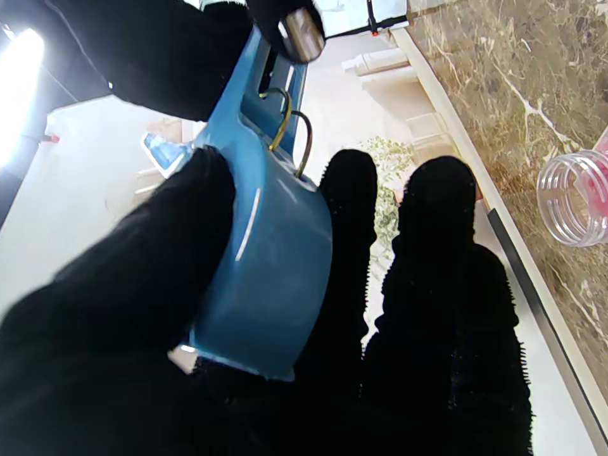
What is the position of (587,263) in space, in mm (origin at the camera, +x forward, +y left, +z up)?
(380, -306, -39)

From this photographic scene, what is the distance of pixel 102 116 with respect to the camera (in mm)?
1121

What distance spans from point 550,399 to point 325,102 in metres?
0.806

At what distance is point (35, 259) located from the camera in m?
0.823

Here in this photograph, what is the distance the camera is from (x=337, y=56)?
3.560ft

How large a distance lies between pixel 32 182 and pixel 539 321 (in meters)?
1.308

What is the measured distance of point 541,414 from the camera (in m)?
0.487

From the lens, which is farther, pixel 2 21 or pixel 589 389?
pixel 2 21

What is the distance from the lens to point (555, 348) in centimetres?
49.3

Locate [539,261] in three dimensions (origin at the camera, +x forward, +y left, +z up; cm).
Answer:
(47.8, -32.1, -4.6)

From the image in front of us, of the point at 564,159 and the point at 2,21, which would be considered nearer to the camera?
the point at 564,159

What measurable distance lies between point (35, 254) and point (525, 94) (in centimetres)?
104.4

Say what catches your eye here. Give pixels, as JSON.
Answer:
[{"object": "clip", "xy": [258, 253]}]

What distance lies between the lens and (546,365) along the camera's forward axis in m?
0.514

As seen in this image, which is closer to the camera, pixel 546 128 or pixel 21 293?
pixel 546 128

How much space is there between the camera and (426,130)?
78.9 cm

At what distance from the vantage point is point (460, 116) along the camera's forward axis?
2.087 feet

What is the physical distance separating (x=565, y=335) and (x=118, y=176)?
3.227 ft
